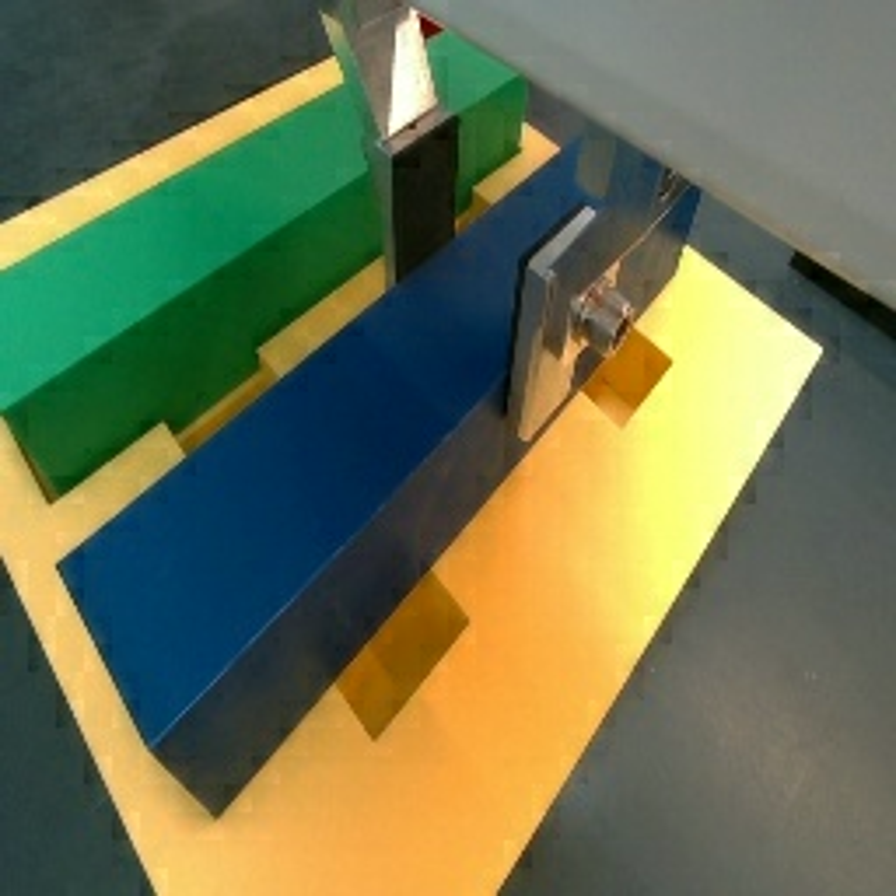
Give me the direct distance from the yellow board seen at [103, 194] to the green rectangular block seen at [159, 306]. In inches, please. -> roughly 4 inches
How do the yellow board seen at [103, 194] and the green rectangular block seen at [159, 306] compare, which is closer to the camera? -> the green rectangular block
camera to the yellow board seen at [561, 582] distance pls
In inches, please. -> roughly 6 inches
